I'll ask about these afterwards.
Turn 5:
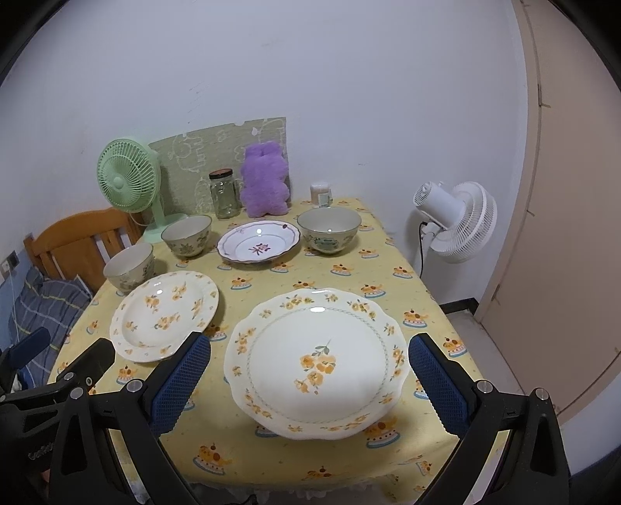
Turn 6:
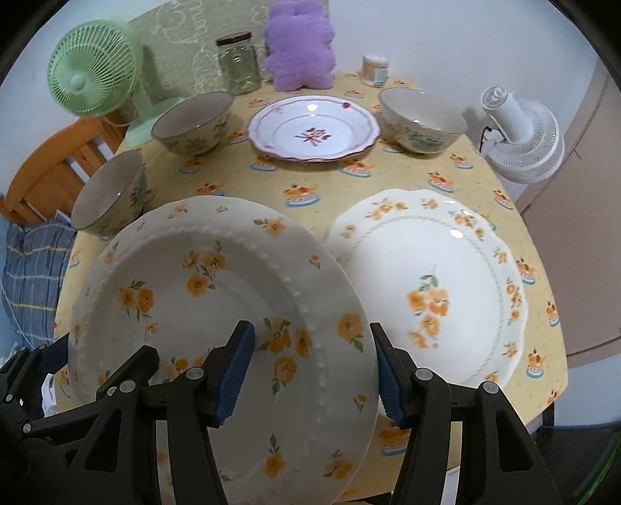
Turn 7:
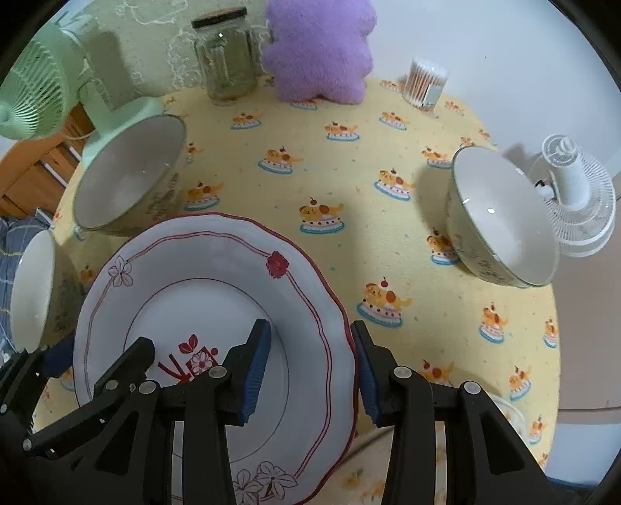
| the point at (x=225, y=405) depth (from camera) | 6.5 centimetres. |
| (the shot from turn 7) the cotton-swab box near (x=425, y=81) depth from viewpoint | 23.1 centimetres. |
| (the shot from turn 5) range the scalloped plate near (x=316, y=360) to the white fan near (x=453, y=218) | 62.5 centimetres. |
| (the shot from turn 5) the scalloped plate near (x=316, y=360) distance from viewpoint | 28.2 centimetres. |
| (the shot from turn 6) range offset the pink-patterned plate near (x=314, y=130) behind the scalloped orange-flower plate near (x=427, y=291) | 10.8 centimetres. |
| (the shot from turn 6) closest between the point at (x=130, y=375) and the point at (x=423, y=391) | The point at (x=423, y=391). |
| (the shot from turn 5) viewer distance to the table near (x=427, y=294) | 37.6 centimetres. |
